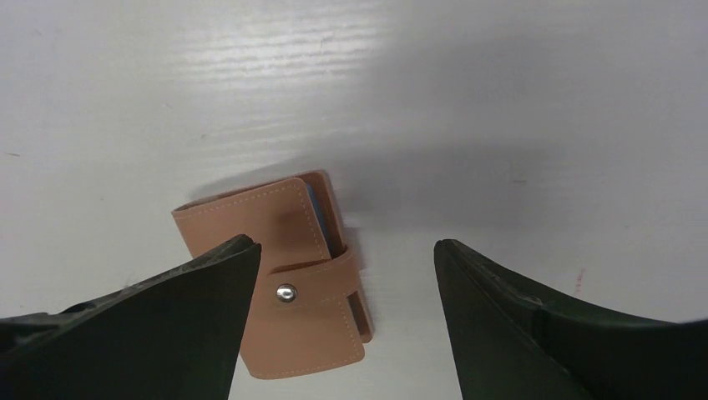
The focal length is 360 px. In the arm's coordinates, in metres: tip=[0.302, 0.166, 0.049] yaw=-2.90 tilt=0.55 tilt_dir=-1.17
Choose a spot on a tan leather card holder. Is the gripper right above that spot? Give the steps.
Tan leather card holder: pixel (308, 333)
Going straight down, the gripper lands at: (353, 208)
Gap right in the picture ≈ -0.021 m
Gap up in the picture ≈ -0.063 m
Picture right, in the arm's axes = (cos(yaw), sin(yaw)) = (cos(-2.90), sin(-2.90)) = (-0.971, -0.239)
Picture up, in the arm's axes = (-sin(yaw), cos(yaw)) = (0.239, -0.971)
Move = gap right * picture right + gap up * picture up = -0.021 * (-0.971, -0.239) + (-0.063) * (0.239, -0.971) = (0.005, 0.066) m
Target = tip + move = (0.302, 0.166) + (0.005, 0.066) = (0.307, 0.232) m
Length of the move = sqrt(0.005^2 + 0.066^2) = 0.066 m
Lined up (within 0.02 m)? 0.066 >= 0.02, so no
